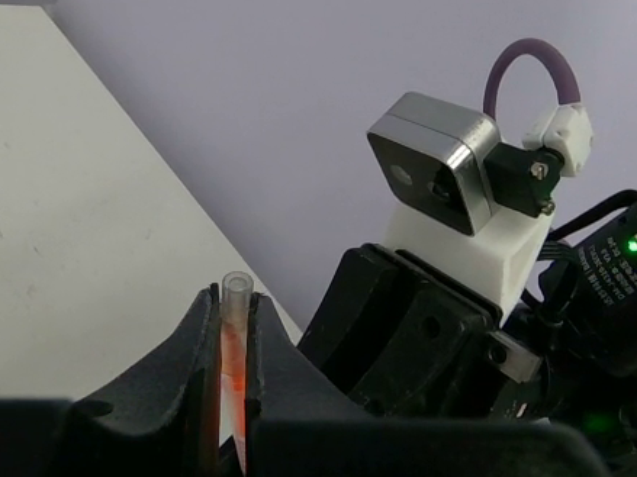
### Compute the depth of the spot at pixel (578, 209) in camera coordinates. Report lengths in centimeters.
65.9 centimeters

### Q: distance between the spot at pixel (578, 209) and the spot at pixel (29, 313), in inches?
22.9 inches

